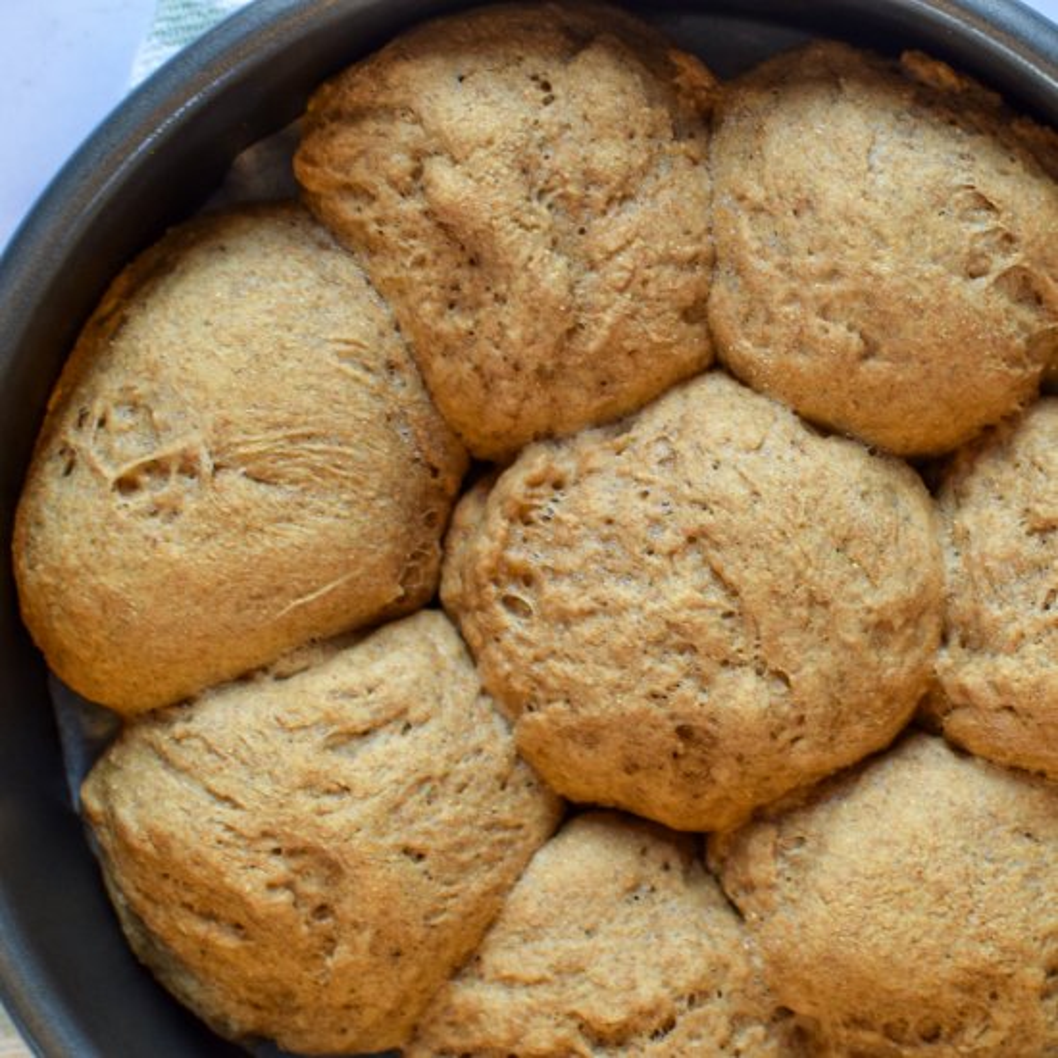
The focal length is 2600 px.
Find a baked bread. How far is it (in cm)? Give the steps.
Pixel: (229, 468)
Opposite edges: (102, 703), (345, 252)
Apparent size = √((345 − 102)² + (703 − 252)²) = 512 px
Actual size ≈ 8.2 cm
Depth = focal length × actual size / apparent size = 2600 × 8.2 / 512 = 41.6 cm
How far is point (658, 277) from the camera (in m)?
0.412
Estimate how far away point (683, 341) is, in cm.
41.6
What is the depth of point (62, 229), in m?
0.407
